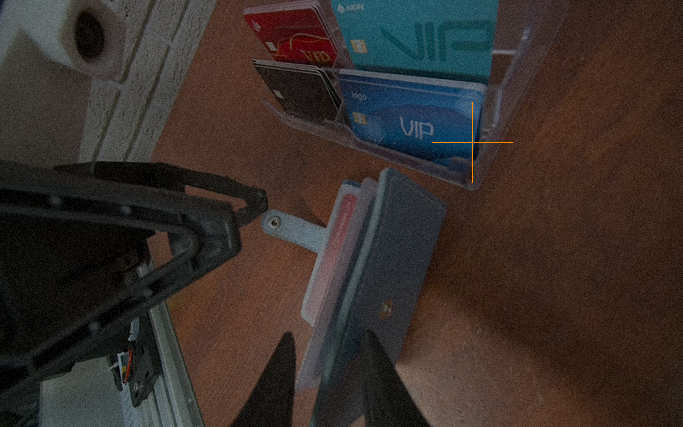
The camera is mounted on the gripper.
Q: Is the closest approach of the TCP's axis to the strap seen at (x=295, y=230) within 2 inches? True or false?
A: True.
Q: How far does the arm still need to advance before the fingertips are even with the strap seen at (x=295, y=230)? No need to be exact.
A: About 4 inches.
